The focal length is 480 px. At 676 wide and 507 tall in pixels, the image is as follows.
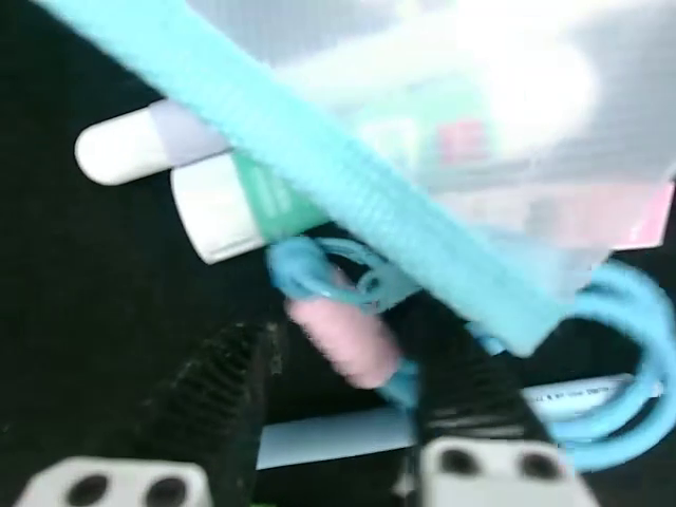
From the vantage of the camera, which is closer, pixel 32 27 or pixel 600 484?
pixel 32 27

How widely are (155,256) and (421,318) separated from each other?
0.065 metres

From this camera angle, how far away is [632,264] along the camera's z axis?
134 mm

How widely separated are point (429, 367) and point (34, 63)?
99 mm

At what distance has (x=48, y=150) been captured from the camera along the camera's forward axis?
3.85 inches

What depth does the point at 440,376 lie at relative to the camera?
0.098 m

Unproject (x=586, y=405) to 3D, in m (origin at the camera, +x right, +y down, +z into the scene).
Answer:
(0.075, 0.046, 0.141)

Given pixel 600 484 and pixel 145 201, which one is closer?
pixel 145 201

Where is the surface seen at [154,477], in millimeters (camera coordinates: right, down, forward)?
(-27, 36, 75)

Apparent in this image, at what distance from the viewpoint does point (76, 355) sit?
115 millimetres

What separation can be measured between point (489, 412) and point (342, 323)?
0.126ft

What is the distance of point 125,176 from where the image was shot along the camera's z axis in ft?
0.320

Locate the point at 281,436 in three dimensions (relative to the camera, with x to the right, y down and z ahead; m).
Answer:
(-0.014, 0.052, 0.132)

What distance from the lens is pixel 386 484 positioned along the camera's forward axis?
0.487 ft

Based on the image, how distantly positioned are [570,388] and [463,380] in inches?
2.65

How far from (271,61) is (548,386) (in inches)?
4.71

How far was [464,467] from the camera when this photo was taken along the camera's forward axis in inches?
2.99

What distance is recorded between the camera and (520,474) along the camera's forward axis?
73 millimetres

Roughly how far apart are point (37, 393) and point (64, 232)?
43 mm

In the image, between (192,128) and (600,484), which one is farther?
(600,484)

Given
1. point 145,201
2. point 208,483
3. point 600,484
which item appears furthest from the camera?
point 600,484

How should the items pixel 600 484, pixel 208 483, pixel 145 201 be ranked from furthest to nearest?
1. pixel 600 484
2. pixel 145 201
3. pixel 208 483

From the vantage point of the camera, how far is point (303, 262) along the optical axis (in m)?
0.109
